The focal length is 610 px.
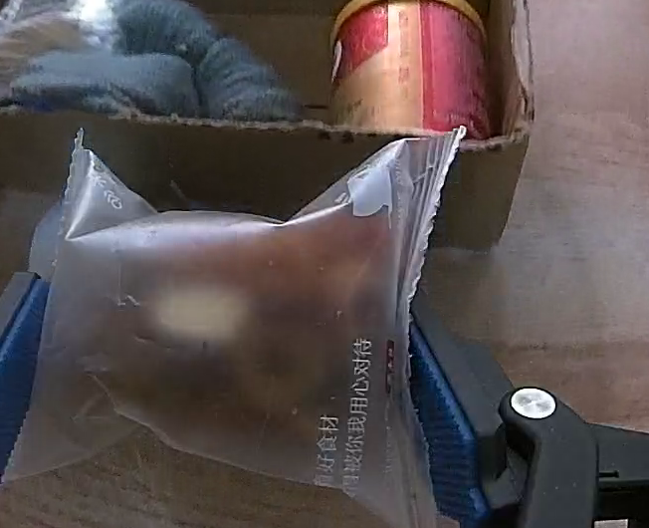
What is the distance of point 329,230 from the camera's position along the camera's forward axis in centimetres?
10.4

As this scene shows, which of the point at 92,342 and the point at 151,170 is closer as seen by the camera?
the point at 92,342

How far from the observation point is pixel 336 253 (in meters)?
0.10

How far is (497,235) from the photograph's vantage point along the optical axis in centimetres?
20.5

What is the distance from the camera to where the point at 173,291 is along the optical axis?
10.4cm

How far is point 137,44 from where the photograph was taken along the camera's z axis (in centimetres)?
21.5

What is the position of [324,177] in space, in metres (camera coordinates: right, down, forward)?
(0.000, -0.025, 0.180)

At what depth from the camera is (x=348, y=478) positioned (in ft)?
0.34

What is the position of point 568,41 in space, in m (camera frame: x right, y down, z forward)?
(0.116, -0.094, 0.253)

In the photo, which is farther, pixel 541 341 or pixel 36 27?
pixel 36 27

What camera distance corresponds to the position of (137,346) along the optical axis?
104 mm

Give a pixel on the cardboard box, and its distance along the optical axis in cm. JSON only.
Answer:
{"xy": [222, 164], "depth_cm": 18.4}

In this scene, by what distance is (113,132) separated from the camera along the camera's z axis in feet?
0.58

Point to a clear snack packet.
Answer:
(242,324)

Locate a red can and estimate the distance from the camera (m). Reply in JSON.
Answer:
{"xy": [411, 65], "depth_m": 0.177}

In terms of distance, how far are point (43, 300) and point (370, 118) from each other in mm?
108

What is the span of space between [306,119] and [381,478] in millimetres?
172

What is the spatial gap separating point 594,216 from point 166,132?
0.507 feet

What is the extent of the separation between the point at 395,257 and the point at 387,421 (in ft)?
0.09

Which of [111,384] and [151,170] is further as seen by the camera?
[151,170]
